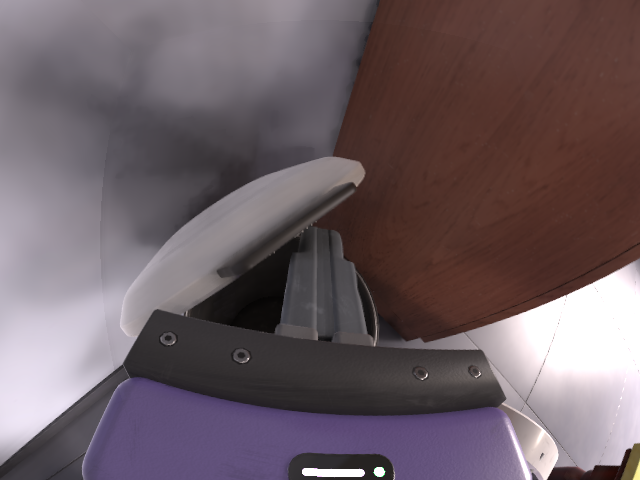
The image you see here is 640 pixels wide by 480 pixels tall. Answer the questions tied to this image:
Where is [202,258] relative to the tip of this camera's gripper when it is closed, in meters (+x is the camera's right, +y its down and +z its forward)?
(-0.054, 0.003, -0.028)

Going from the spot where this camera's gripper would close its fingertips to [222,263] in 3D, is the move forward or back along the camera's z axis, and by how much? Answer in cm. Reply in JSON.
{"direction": "back", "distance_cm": 3.3}

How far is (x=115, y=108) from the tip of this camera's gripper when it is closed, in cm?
18.6

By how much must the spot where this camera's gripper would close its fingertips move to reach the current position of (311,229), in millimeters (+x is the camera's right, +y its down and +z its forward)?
(-3, -11, -12)

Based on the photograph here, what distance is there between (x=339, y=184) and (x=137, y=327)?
143 mm

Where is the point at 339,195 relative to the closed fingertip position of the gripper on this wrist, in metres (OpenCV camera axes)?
(0.010, -0.025, -0.031)

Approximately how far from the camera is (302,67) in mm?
272

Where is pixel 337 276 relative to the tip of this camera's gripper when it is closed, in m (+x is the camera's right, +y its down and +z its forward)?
(0.008, 0.008, -0.045)

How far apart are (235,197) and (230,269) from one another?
3.03 inches

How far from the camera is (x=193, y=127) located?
0.768 ft

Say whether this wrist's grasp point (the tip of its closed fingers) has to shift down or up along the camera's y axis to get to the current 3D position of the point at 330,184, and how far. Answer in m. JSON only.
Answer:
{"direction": "up", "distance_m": 0.036}

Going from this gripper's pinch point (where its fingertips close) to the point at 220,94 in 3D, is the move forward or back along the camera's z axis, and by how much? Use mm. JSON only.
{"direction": "forward", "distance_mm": 73}

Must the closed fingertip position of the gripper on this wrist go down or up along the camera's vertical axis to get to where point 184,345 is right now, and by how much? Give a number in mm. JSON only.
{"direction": "down", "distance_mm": 18}

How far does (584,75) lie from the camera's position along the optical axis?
132mm

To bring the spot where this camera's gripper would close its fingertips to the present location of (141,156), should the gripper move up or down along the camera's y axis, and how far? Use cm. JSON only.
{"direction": "up", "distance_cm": 8.2}

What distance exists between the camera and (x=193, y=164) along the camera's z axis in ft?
0.893

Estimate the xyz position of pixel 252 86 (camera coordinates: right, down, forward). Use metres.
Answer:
(-0.068, -0.154, 0.247)

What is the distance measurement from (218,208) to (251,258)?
7.7 cm

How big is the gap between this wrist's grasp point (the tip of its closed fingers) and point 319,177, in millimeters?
42

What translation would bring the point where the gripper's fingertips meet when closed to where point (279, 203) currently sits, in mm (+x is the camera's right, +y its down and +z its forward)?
(-19, -24, -15)
